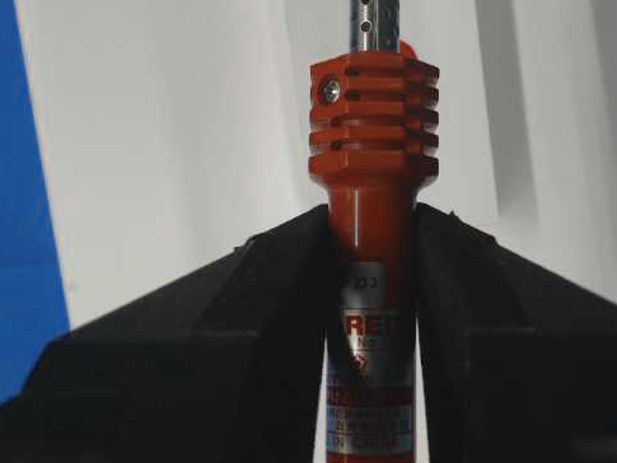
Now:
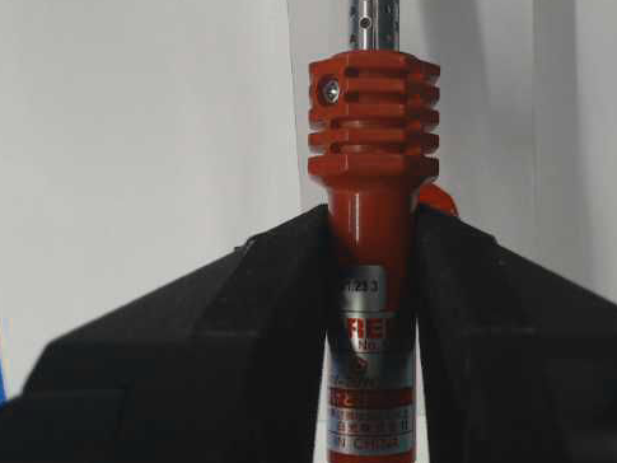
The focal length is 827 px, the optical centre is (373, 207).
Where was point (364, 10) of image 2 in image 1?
moved
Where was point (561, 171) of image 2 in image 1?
[502, 37]
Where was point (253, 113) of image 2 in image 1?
[250, 7]
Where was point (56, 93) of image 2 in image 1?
[94, 1]
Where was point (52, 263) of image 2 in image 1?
[92, 142]
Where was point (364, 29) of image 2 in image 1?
moved
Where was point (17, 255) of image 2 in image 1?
[63, 136]
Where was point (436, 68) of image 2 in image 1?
on the gripper
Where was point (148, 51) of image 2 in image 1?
out of view
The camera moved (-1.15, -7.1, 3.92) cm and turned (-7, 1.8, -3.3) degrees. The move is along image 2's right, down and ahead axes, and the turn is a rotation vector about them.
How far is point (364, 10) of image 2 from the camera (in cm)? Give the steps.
In image 1: it moved, so can't triangulate
Estimated depth ≈ 15.0 cm
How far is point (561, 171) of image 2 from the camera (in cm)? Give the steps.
In image 1: (502, 37)
Lens distortion: small
Corrected for the turn = (502, 37) rotated by (7, -1.8, 3.3) degrees = (492, -63)
Shift in y = -63 - 171 = -234 px
Pixels from centre = -63 - 207 = -270 px
Depth = (focal length * move down - pixels from centre * move ahead) / shift = (827 * (-7.1) - (-270) * 3.92) / (-234) = (-5871.7 - (-1058.4)) / (-234) = -4813.3 / (-234) = 20.6 cm
